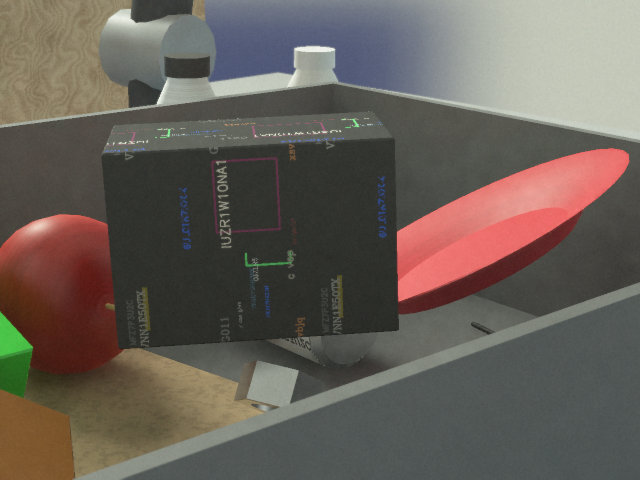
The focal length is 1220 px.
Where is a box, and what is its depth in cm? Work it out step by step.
Location: (251, 229)
Opposite edges: (109, 237), (396, 218)
Size in the image = √((396 − 109)² + (237 − 218)²) = 288 px
Actual size ≈ 11.4 cm
Distance = focal length × actual size ÷ size in the image = 1220 × 11.4 ÷ 288 = 48.3 cm
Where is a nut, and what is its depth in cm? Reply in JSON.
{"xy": [274, 386], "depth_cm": 51.4}
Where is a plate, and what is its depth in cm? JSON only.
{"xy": [498, 228], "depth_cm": 62.1}
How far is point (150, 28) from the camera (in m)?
1.000
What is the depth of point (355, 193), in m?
0.486
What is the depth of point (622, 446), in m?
0.435
